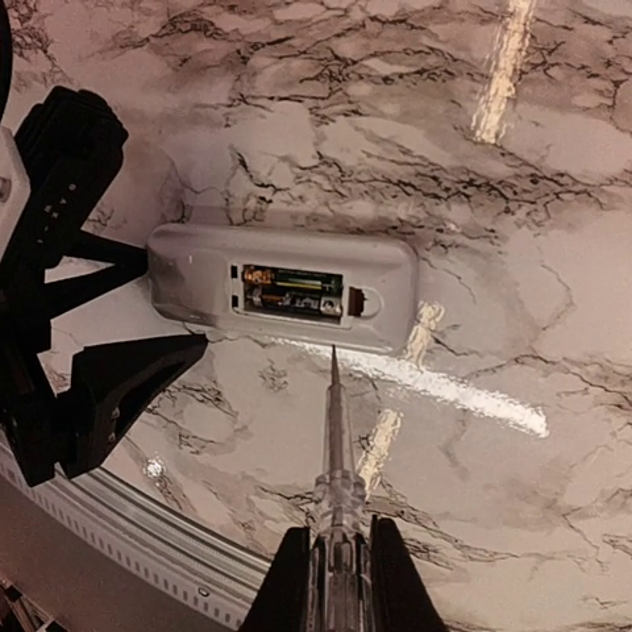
<question>How many m is the remote control from the camera along each axis? The axes are x right, y up, z backward; give signed x, y, z.</question>
<answer>(-0.059, 0.014, -0.204)</answer>
